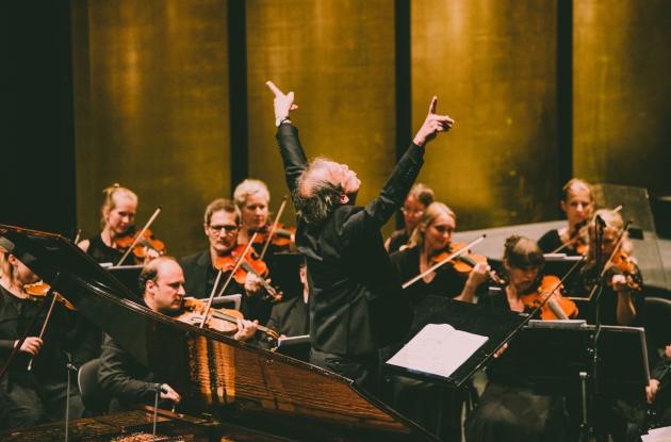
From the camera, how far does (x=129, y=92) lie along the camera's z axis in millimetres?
13398

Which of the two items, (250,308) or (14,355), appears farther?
(250,308)

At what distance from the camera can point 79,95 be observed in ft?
42.8

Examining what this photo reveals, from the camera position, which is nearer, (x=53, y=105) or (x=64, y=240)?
(x=64, y=240)

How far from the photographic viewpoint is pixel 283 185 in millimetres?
14125

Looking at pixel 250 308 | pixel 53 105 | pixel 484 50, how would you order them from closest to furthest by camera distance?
pixel 250 308
pixel 53 105
pixel 484 50

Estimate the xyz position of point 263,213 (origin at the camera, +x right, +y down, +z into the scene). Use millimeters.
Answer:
(-412, -43, 10852)

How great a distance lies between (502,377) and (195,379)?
300 centimetres

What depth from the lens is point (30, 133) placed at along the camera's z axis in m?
12.4

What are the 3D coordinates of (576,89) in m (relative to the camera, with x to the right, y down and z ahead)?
(1.97, -1.07, 15.48)

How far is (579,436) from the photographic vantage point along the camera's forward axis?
26.3ft

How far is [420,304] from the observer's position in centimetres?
735

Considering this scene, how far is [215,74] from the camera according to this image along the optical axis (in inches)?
543

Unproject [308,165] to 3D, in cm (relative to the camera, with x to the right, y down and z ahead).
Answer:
(-10, -20, 695)

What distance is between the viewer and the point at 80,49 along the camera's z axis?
1302cm

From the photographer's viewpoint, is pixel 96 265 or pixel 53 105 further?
pixel 53 105

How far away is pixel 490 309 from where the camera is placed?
692cm

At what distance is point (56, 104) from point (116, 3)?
970 mm

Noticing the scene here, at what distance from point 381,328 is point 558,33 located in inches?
357

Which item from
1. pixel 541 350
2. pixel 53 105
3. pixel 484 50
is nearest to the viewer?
pixel 541 350

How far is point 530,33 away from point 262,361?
10.6 m

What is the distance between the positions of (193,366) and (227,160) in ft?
28.2

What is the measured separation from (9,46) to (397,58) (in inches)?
139
